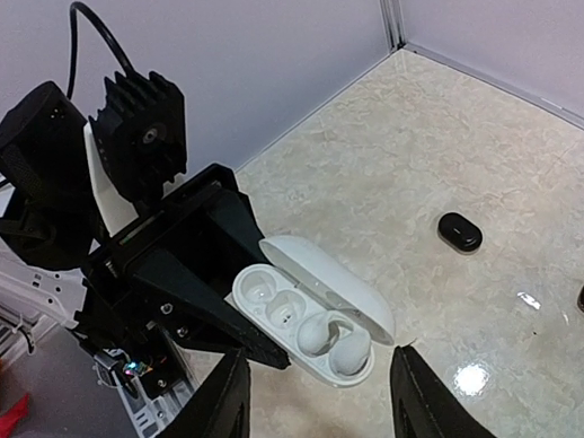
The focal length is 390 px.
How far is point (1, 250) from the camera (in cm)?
24.2
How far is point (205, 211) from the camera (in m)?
0.18
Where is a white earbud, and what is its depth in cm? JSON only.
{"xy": [319, 338], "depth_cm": 13.4}
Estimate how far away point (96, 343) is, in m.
0.40
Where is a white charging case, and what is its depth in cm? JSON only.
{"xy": [304, 282], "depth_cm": 15.0}
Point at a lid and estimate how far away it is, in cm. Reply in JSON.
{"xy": [297, 256], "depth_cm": 14.7}
